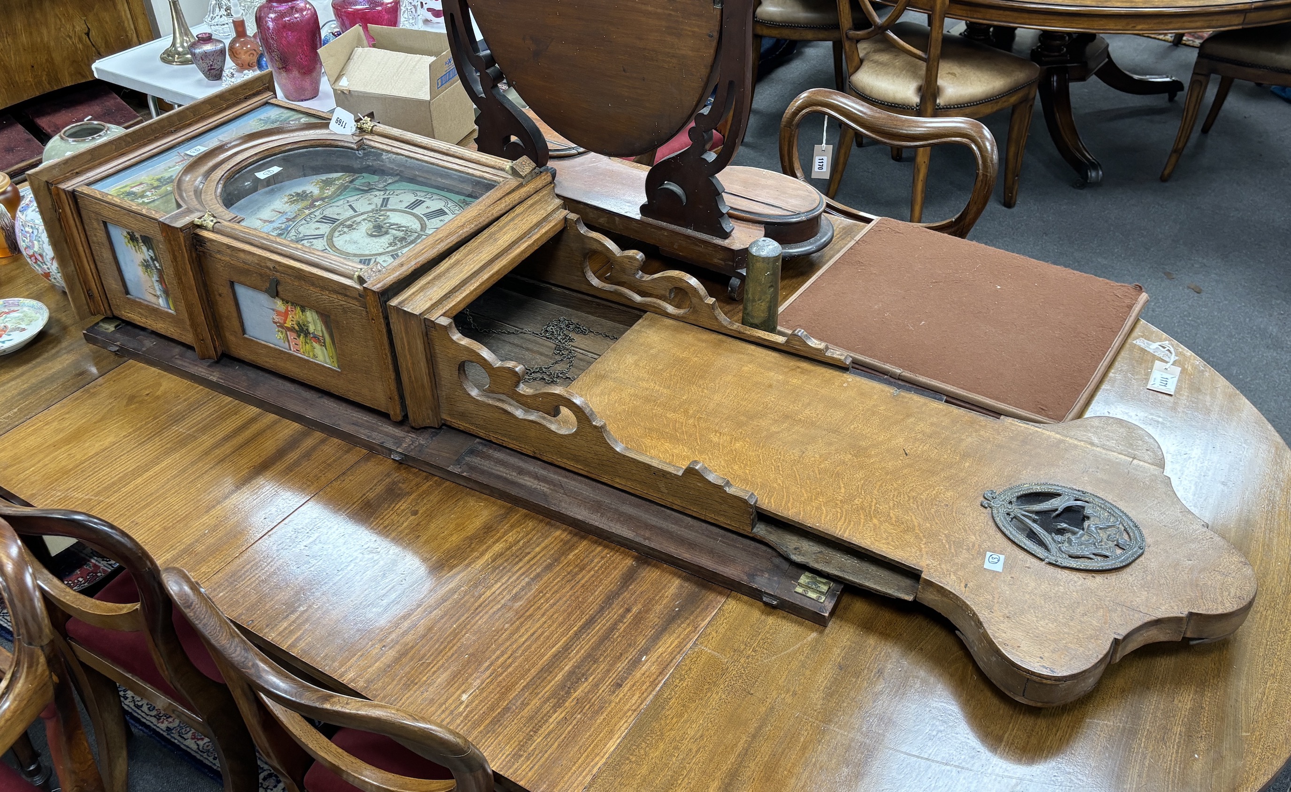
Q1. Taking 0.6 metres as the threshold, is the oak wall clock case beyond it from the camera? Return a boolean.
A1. true

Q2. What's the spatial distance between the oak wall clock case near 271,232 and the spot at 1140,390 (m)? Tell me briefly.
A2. Roughly 0.82 metres.

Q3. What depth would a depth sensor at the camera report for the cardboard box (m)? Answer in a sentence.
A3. The camera is 1.74 metres from the cardboard box.

